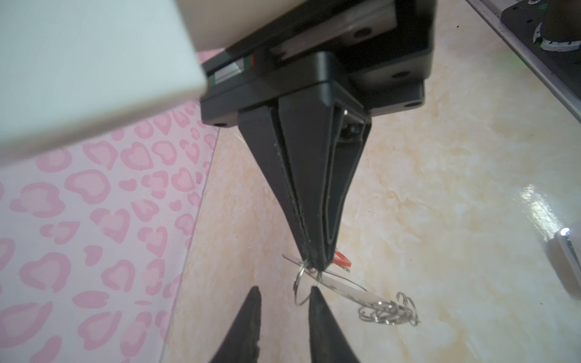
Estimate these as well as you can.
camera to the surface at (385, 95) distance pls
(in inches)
3.9 in
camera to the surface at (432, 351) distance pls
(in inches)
8.7 in
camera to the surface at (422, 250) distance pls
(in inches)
10.4 in
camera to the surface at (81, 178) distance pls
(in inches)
16.7 in
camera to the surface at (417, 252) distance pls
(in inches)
10.5 in
